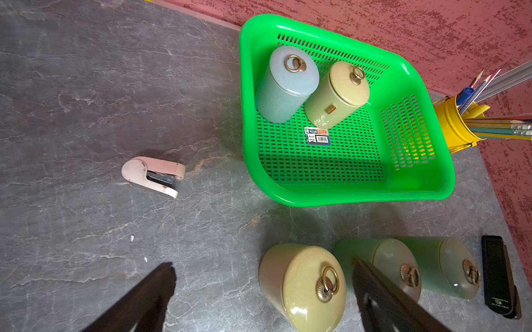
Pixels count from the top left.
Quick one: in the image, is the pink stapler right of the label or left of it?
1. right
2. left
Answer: 2.
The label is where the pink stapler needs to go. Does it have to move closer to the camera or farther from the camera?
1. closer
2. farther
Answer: 2.
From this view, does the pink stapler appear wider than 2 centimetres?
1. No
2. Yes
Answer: 2.
